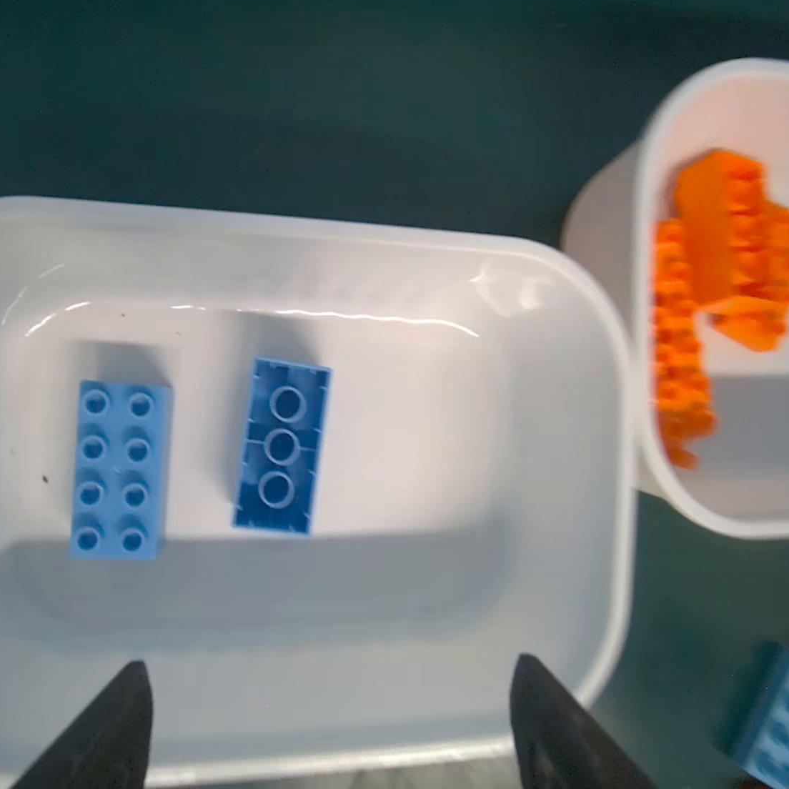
[request] How far is the blue lego near (121,412) from where the picture was taken? Tell me briefly.
[reply] 7.2 inches.
[request] In the real world, how wide is the blue lego near (121,412)? Tell me briefly.
[reply] It measures about 1.3 inches.
